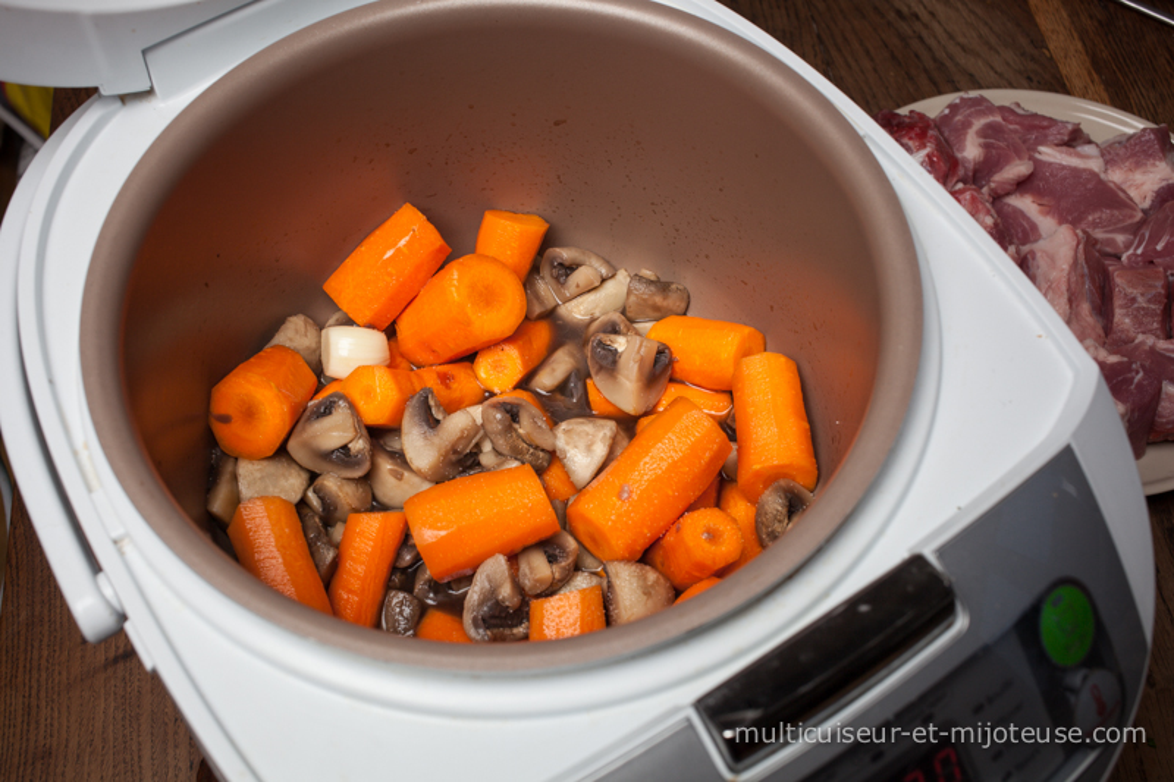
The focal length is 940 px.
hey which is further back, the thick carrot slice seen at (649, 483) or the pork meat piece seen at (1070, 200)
The pork meat piece.

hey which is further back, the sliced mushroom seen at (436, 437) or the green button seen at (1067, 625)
The sliced mushroom.

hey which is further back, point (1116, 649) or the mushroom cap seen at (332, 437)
The mushroom cap seen at (332, 437).

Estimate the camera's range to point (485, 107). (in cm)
About 27.0 centimetres.

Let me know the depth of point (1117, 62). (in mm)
About 432 millimetres.

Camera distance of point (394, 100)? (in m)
About 0.258 metres.

